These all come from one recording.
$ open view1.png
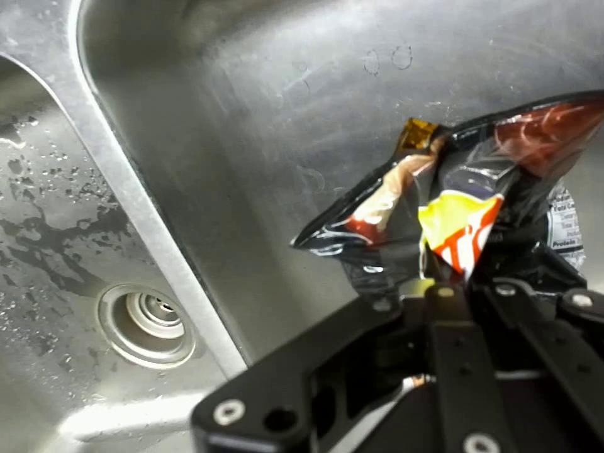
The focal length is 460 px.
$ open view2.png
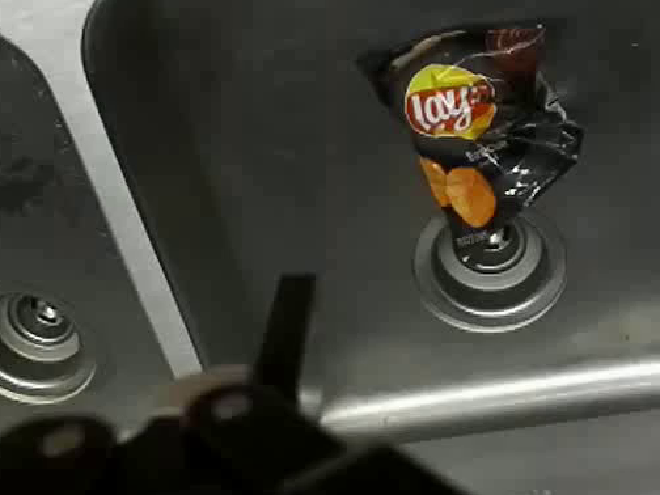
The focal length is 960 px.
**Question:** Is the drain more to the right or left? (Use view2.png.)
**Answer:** right

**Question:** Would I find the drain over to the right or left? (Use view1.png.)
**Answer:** left

